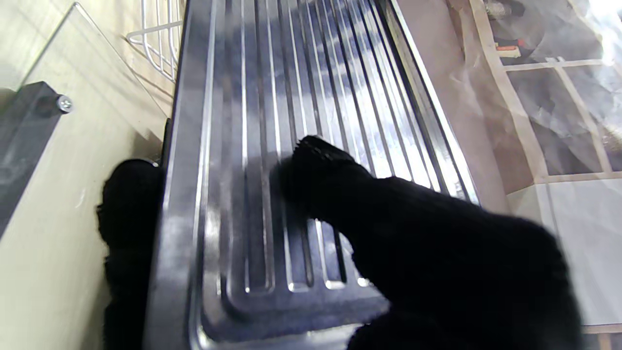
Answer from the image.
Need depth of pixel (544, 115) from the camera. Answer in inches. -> Its depth is about 24.4 inches.
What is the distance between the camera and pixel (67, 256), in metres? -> About 0.186 metres from the camera.
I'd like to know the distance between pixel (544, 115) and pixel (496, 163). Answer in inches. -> About 6.7 inches, straight-line.
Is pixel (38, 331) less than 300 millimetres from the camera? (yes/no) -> yes
